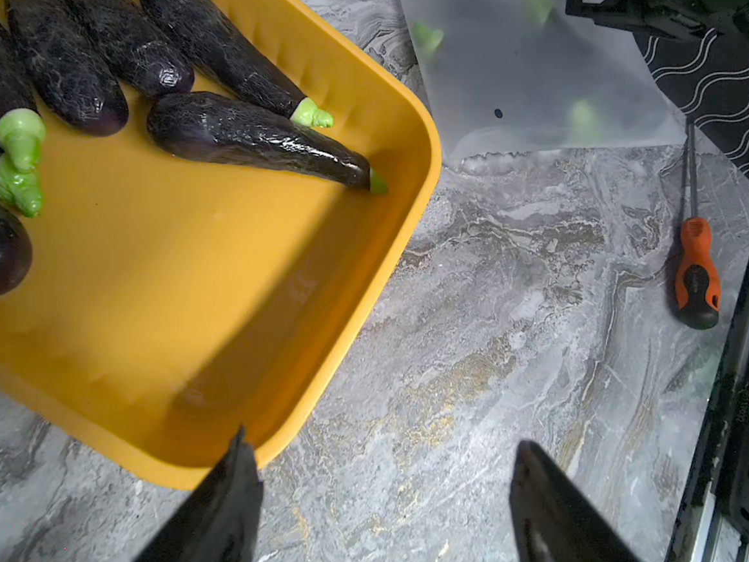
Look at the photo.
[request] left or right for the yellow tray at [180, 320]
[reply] Left
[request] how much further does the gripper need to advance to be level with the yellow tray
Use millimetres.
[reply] 148 millimeters
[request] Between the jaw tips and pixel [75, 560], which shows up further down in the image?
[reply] Pixel [75, 560]
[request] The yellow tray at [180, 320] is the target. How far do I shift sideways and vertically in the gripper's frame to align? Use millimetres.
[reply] Left: 126 millimeters, down: 80 millimeters
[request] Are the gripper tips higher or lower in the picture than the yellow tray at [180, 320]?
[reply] Lower
